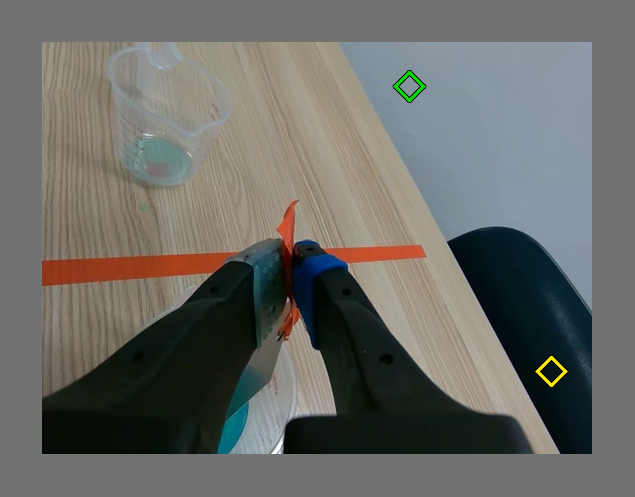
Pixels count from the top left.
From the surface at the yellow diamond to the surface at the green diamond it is 69.6cm.
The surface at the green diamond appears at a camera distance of 83.3cm.
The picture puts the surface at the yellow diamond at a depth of 42.7cm.
